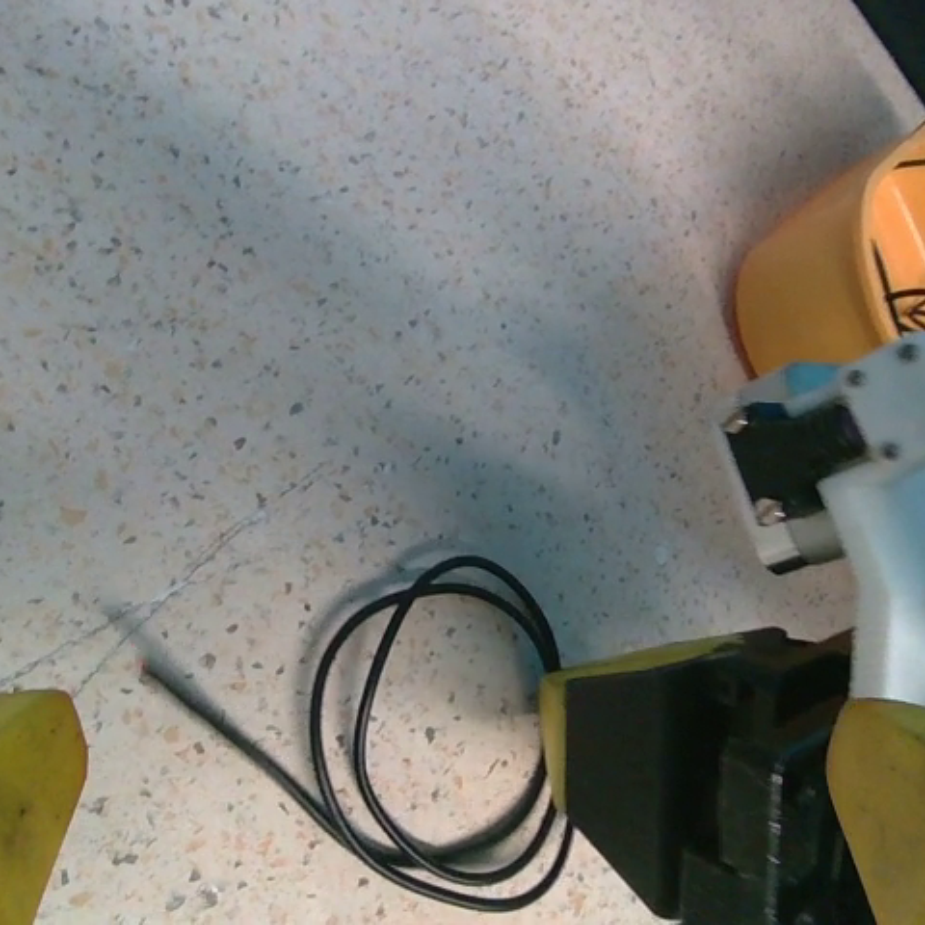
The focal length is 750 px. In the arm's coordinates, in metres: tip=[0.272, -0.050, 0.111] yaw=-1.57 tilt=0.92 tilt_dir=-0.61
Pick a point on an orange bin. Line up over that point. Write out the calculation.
Orange bin: pixel (810, 290)
Where the gripper would land: (189, 692)
Gap right in the image ~ 0.212 m
Gap up in the image ~ 0.146 m
Image right, in the arm's axes = (cos(yaw), sin(yaw)) = (cos(-1.57), sin(-1.57)) = (0.001, -1.000)
Image up, in the arm's axes = (-sin(yaw), cos(yaw)) = (1.000, 0.001)
Move = gap right * image right + gap up * image up = 0.212 * (0.001, -1.000) + 0.146 * (1.000, 0.001) = (0.146, -0.212) m
New position = tip + move = (0.272, -0.050) + (0.146, -0.212) = (0.418, -0.262) m
Length of the move = sqrt(0.146**2 + (-0.212)**2) = 0.257 m
Lined up already (within 0.02 m)? 0.257 >= 0.02, so no
